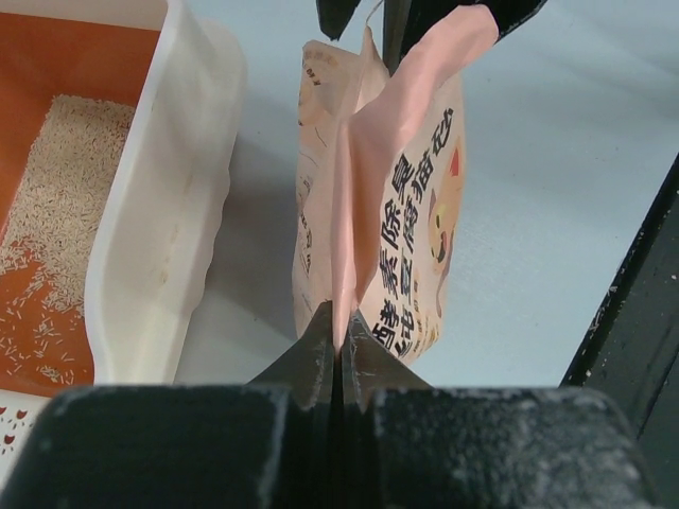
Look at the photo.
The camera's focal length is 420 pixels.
Operator: what depth is the surface at (311, 395) at
A rough figure will do.
Robot: approx. 3 inches
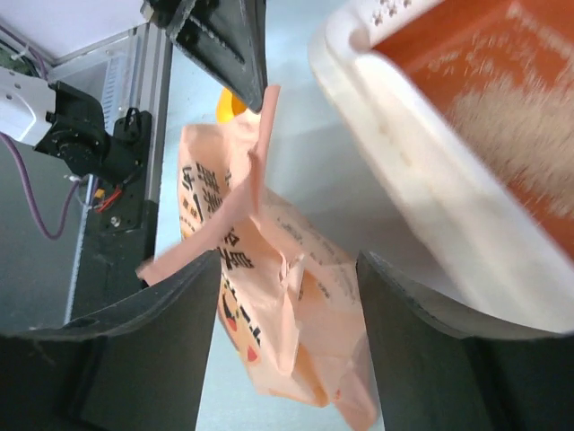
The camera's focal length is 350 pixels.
Operator: what depth is the surface at (198, 135) at
A rough figure will do.
Robot: approx. 12 inches
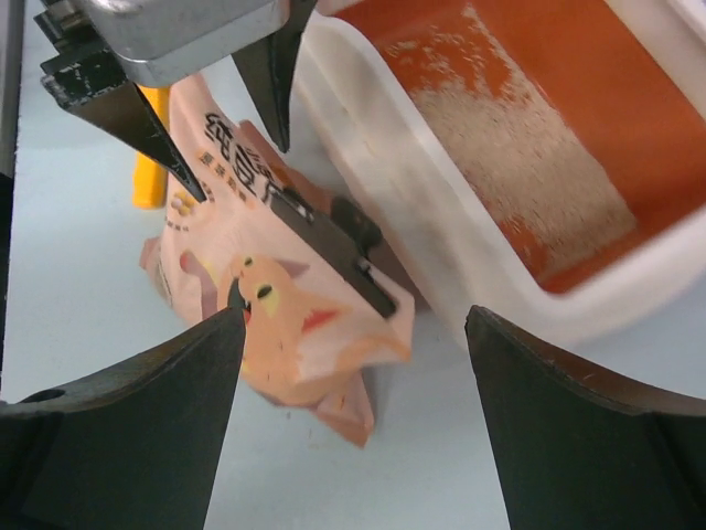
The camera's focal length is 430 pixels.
Operator: what depth is the surface at (215, 383) at
A rough figure will do.
Robot: approx. 5 inches
